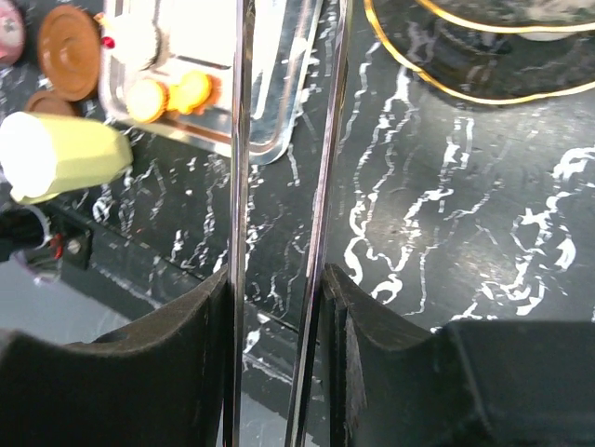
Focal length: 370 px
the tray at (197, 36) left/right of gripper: left
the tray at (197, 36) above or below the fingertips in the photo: above
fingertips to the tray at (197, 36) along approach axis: 327mm
